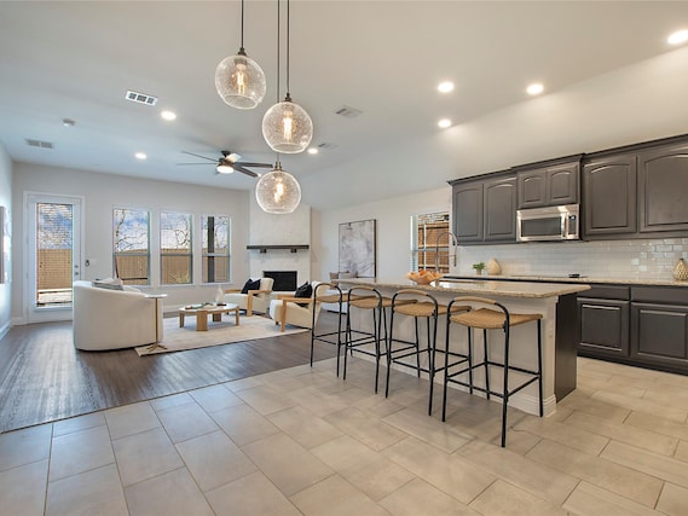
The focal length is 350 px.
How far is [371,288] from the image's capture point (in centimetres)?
387

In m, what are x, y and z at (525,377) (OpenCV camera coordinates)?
(1.48, 0.98, 2.82)

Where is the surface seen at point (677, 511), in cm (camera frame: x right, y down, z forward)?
(163, 124, 165)

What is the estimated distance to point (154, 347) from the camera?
495 cm

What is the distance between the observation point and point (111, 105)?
4536mm

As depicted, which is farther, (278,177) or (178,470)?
(278,177)

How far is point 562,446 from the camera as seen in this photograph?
88.8 inches

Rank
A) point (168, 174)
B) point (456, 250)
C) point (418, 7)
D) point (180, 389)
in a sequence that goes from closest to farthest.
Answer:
1. point (418, 7)
2. point (180, 389)
3. point (456, 250)
4. point (168, 174)

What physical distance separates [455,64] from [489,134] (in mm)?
1694

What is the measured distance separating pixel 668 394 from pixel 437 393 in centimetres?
207

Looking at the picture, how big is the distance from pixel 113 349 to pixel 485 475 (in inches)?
193

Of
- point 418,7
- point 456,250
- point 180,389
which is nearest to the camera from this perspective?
point 418,7

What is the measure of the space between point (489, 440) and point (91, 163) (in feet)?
27.4

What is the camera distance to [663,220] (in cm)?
371

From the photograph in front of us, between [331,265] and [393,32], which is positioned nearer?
[393,32]

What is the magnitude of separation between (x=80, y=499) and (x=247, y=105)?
2.48 metres

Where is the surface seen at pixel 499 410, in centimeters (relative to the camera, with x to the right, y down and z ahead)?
(127, 123, 281)

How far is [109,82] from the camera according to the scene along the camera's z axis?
394 centimetres

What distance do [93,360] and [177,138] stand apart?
11.0 feet

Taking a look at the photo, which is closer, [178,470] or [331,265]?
[178,470]

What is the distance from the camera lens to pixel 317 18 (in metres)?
2.83

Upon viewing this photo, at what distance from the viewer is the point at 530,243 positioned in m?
5.15

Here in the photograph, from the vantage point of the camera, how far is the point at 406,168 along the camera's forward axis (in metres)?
6.32
